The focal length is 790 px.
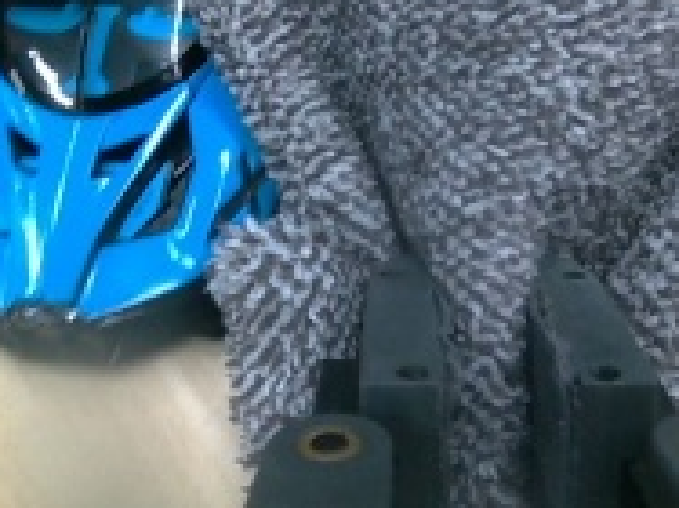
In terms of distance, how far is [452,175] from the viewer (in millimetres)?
84

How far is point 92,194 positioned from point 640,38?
7.8 centimetres

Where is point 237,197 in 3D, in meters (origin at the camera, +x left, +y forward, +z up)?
(0.014, 0.116, 0.008)

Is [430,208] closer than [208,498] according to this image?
Yes

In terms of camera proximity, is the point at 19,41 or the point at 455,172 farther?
the point at 19,41

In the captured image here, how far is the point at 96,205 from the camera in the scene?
118 mm

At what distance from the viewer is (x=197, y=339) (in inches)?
5.07

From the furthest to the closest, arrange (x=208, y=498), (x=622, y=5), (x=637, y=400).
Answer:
(x=208, y=498) > (x=622, y=5) > (x=637, y=400)

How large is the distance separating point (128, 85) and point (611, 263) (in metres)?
0.077

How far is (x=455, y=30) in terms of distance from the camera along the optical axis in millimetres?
85

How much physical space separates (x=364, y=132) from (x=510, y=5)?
0.021 meters

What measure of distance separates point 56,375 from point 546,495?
84 mm

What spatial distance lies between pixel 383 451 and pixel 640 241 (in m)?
0.044

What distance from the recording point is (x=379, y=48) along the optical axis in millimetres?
89

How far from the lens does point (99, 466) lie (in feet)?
0.397

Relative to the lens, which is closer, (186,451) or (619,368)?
(619,368)

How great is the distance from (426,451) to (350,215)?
3.2cm

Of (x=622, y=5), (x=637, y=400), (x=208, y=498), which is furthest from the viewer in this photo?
(x=208, y=498)

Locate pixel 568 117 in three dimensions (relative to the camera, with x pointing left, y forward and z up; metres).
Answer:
(-0.025, 0.083, 0.015)

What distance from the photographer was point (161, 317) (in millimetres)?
118

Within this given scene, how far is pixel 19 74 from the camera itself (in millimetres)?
126

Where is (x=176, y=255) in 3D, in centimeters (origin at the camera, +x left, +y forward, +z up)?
(2.3, 11.5, 0.0)

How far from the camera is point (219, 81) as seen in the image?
0.122m
